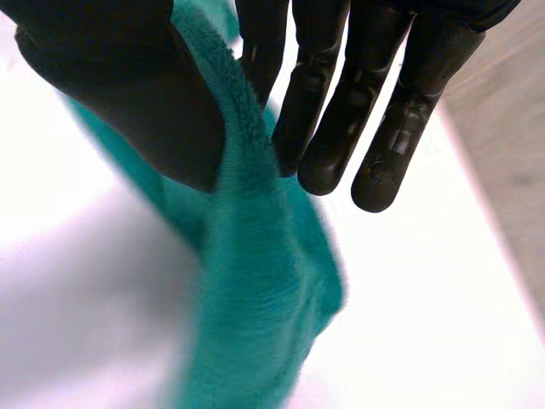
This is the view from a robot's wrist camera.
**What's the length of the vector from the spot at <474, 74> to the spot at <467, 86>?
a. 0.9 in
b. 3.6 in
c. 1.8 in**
a. 0.9 in

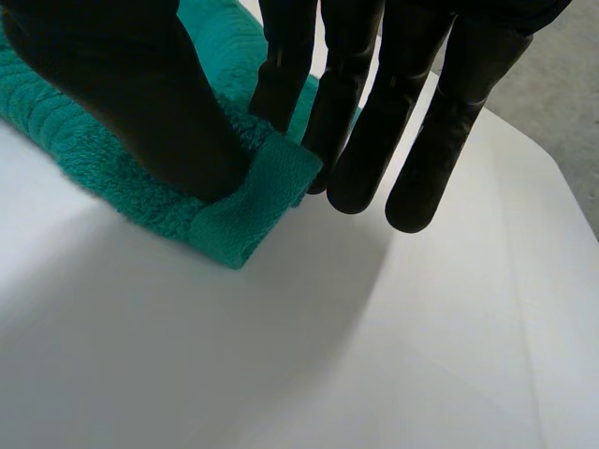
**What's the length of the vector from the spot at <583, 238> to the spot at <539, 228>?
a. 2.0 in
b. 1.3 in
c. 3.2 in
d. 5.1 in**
c. 3.2 in

